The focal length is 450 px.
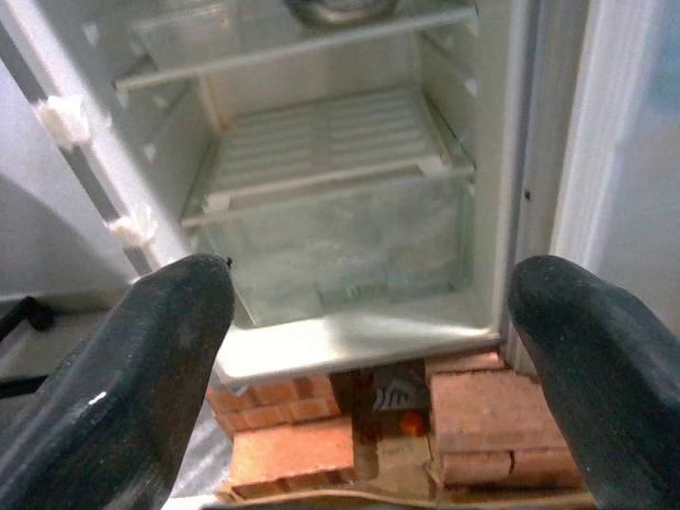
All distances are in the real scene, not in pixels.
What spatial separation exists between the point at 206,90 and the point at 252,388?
1.608 feet

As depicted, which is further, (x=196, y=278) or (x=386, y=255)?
(x=386, y=255)

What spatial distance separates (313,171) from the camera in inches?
21.97

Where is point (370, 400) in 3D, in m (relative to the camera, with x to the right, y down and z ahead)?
(0.058, 0.281, 0.849)

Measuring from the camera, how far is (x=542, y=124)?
1.246 ft

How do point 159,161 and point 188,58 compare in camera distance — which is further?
point 159,161

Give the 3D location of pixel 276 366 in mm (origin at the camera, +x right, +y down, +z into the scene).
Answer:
(-94, 167, 657)

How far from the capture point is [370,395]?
85.9 centimetres

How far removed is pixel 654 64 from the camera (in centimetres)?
26.1

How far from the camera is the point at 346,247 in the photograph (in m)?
0.626

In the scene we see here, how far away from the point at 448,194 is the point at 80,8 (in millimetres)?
445

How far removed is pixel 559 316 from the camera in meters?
0.080

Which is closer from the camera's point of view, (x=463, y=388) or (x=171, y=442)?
(x=171, y=442)

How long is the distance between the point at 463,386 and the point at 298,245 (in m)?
0.313

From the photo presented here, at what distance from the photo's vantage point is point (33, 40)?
1.174ft

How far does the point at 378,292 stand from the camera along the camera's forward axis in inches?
27.25

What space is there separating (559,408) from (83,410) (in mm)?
80
